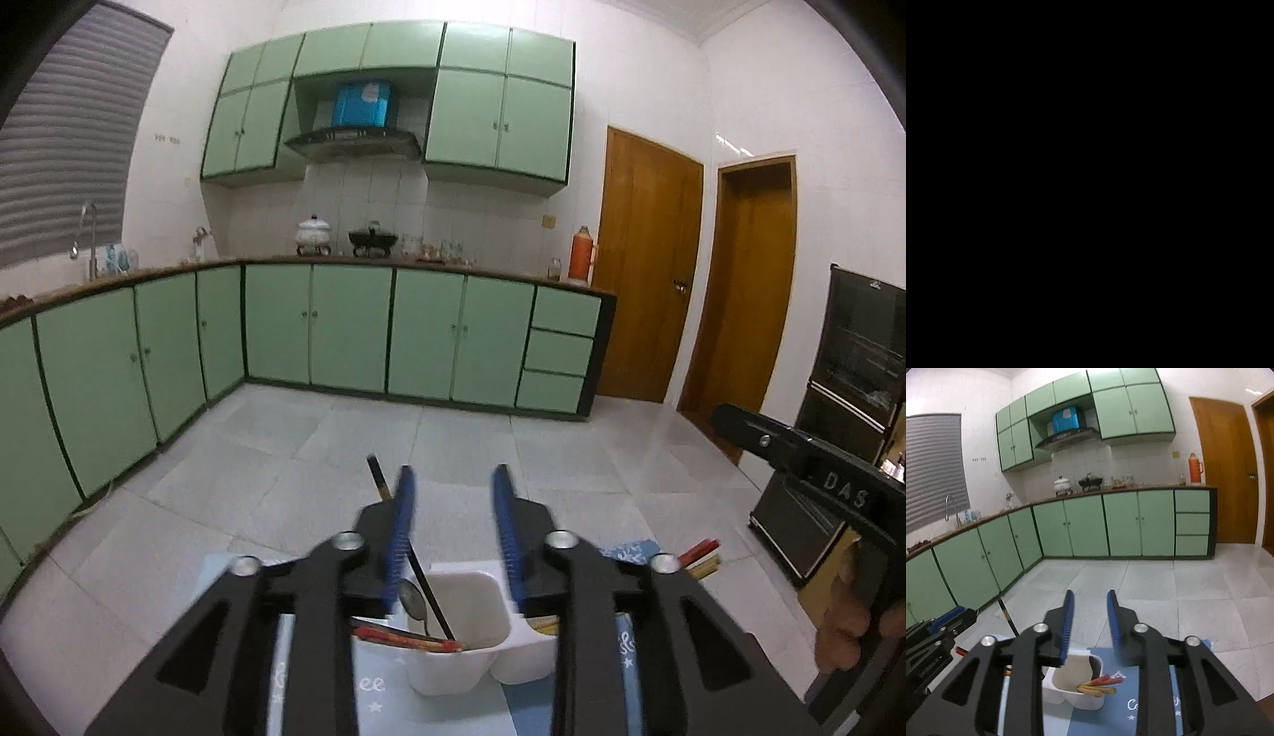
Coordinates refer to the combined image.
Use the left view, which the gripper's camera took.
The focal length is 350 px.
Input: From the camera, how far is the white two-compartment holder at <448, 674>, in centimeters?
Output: About 18.9cm.
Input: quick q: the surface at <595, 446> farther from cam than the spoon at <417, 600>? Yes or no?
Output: Yes
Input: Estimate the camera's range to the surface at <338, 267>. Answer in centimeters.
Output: The depth is 168.9cm.
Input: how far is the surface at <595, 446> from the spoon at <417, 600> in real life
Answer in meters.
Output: My estimate is 1.724m.
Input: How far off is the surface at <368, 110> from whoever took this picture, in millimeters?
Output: It's 1550mm away.
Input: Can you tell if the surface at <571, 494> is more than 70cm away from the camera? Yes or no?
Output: Yes
